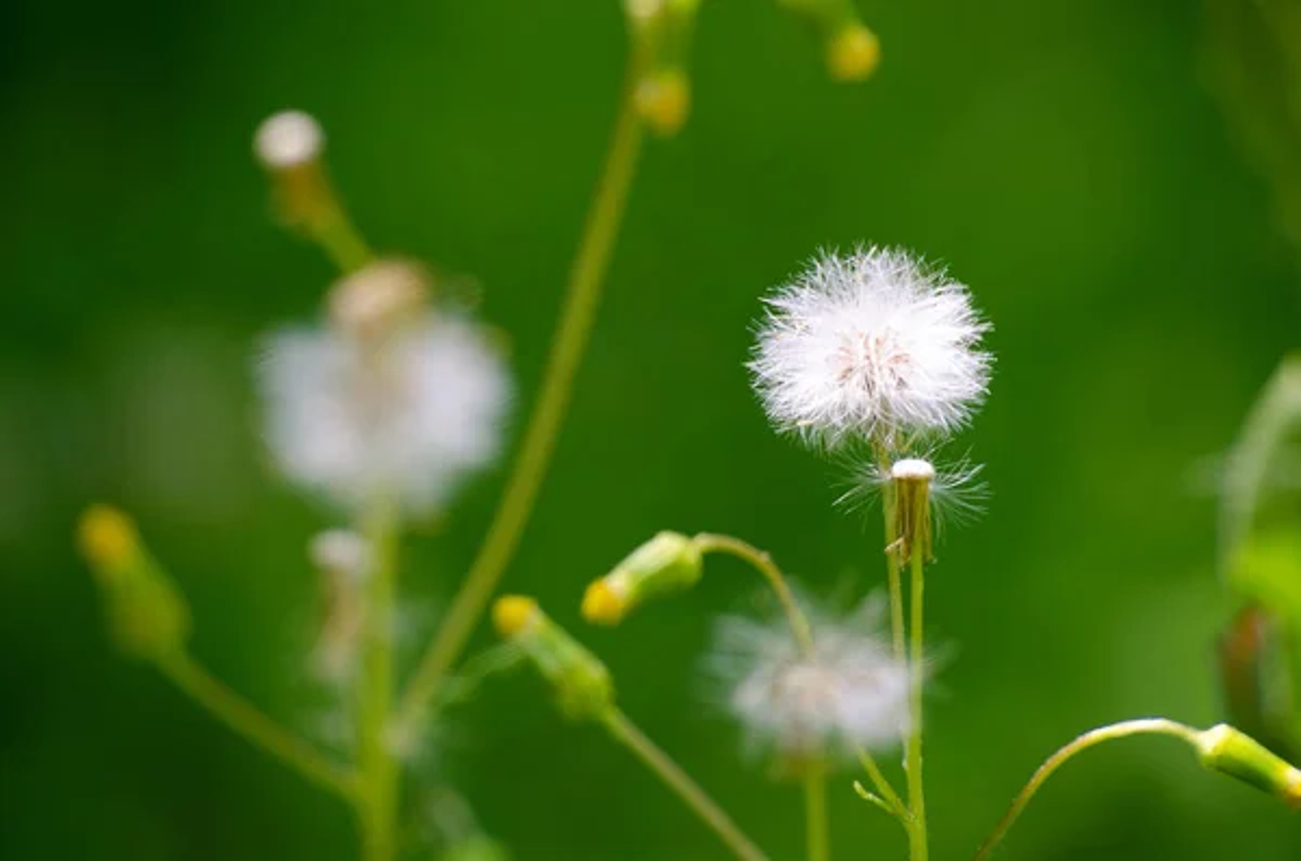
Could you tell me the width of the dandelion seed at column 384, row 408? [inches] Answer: Edge to edge, the dandelion seed at column 384, row 408 spans 0.7 in.
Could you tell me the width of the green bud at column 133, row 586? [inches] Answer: Edge to edge, the green bud at column 133, row 586 spans 0.2 in.
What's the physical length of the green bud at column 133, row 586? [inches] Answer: Taking its longest dimension, the green bud at column 133, row 586 measures about 0.5 in.
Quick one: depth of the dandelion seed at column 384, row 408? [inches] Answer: The distance from the camera to the dandelion seed at column 384, row 408 comes out to 8.4 in.
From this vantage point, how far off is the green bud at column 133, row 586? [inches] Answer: The estimated depth of the green bud at column 133, row 586 from the camera is 8.0 in.
